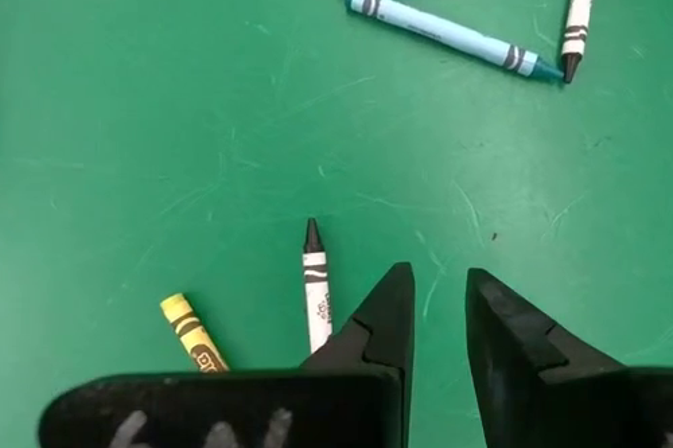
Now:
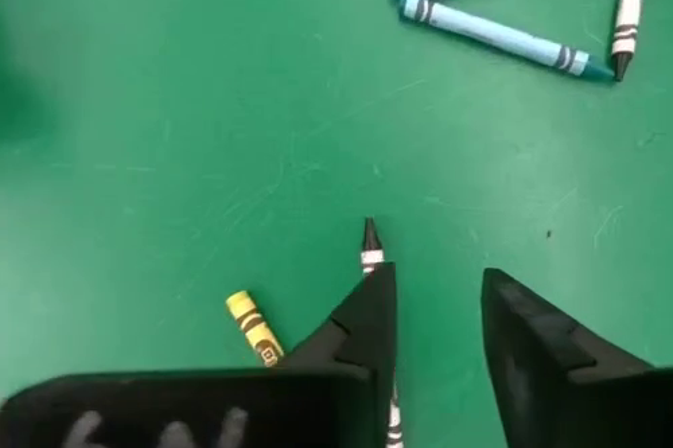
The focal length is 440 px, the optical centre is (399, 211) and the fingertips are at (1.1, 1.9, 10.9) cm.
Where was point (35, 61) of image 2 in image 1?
out of view
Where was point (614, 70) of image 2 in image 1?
[563, 71]
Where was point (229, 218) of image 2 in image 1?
[165, 218]
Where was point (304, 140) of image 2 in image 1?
[245, 137]
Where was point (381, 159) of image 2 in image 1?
[326, 158]
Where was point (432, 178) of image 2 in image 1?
[378, 178]
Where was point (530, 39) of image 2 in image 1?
[480, 38]
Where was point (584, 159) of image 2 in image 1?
[532, 161]
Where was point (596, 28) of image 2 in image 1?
[546, 28]
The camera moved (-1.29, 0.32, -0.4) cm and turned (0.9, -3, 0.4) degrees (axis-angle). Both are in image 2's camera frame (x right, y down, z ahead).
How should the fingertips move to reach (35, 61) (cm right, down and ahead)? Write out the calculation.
Same point in image 1: out of view, so can't triangulate
Depth by eye: about 19.1 cm
Right of the camera: about -16.1 cm
Down from the camera: about -6.6 cm
Offset = (right, down, depth) - fingertips = (-16.1, -6.6, 19.1) - (1.1, 1.9, 10.9) = (-17.2, -8.5, 8.2) cm
Would closing now pinch that exact spot? no
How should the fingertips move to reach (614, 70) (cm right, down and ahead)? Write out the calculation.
Same point in image 1: (563, 71)
Lens distortion: small
Corrected for the turn = (563, 71) rotated by (-0.9, 3, -0.4) degrees = (588, 74)
Disparity in x = 588 - 614 = -26 px
Pixels from centre = 588 - 399 = 189 px
Depth = (focal length * move right - pixels from centre * move ahead) / disparity = (440 * (-1.29) - 189 * (-0.4)) / (-26) = (-567.6 - (-75.6)) / (-26) = -492 / (-26) = 18.9 cm
Right of the camera = (x - centre x) * depth / focal length = (614 - 399) * 18.9 / 440 = 9.2 cm
Down from the camera = (y - centre y) * depth / focal length = (70 - 211) * 18.9 / 440 = -6.1 cm
Offset = (right, down, depth) - fingertips = (9.2, -6.1, 18.9) - (1.1, 1.9, 10.9) = (8.1, -8.0, 8.0) cm
Would closing now pinch that exact spot? no
